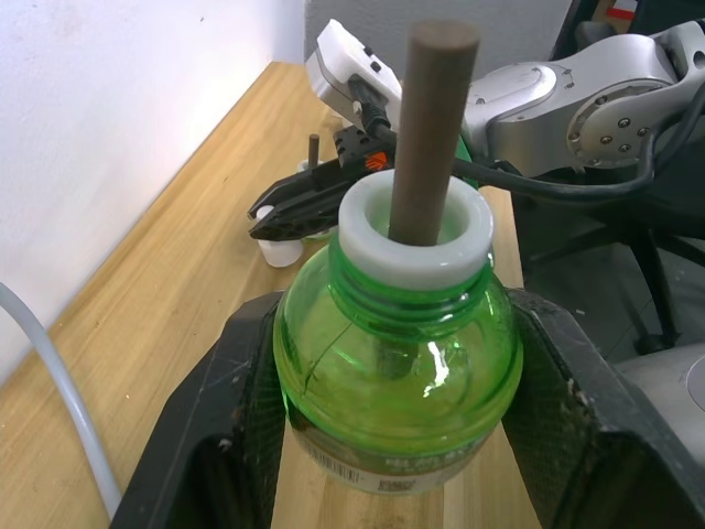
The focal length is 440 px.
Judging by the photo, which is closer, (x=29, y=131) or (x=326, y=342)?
(x=326, y=342)

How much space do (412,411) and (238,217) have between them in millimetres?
306

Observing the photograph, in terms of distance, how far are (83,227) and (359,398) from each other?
0.948 ft

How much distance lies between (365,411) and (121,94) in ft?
1.044

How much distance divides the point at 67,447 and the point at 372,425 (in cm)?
22.1

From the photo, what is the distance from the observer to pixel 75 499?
19.9cm

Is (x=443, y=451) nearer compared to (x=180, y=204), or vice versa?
(x=443, y=451)

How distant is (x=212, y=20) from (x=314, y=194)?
0.859ft

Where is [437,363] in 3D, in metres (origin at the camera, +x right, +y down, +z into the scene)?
(0.013, 0.015, 0.065)

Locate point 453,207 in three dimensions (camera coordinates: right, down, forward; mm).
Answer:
(16, -9, 67)

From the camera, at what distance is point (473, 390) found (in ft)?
0.220

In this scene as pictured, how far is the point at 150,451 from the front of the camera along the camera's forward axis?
5.7 cm

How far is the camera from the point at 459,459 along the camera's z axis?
72 millimetres

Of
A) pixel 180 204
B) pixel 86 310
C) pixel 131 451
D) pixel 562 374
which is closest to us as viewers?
pixel 562 374

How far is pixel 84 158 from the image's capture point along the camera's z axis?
277 millimetres

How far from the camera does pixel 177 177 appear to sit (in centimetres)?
38.3

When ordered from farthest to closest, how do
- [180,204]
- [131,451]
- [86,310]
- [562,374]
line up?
1. [180,204]
2. [86,310]
3. [131,451]
4. [562,374]

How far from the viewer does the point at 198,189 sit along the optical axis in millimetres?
374

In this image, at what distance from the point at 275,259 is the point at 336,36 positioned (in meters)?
0.142

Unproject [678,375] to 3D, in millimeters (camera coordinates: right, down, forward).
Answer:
(224, 77, 296)

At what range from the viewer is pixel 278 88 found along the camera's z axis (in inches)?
20.80

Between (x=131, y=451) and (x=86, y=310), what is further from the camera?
(x=86, y=310)

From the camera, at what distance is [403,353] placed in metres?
0.064
